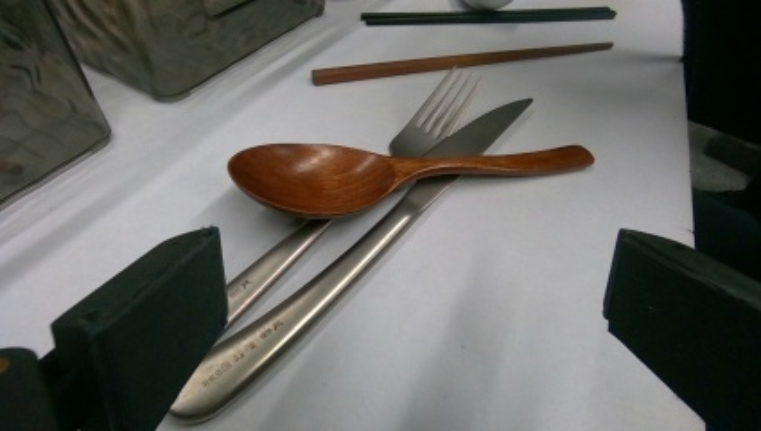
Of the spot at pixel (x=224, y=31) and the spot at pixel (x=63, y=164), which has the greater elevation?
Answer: The spot at pixel (x=224, y=31).
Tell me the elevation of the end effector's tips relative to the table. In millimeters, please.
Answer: 41 mm.
